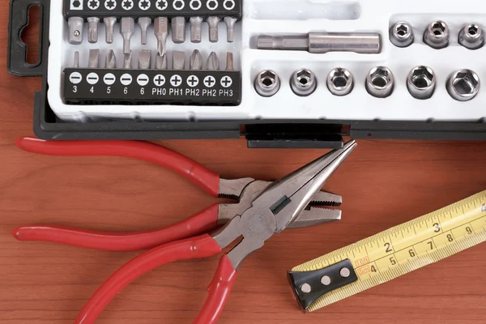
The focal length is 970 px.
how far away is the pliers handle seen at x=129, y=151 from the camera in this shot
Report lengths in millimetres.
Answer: 483 millimetres
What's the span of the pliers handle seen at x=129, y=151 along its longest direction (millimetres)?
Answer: 101 millimetres
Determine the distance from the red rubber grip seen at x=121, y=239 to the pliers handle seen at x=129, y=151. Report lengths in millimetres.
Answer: 44 millimetres
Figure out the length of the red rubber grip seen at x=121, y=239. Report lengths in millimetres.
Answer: 97 millimetres
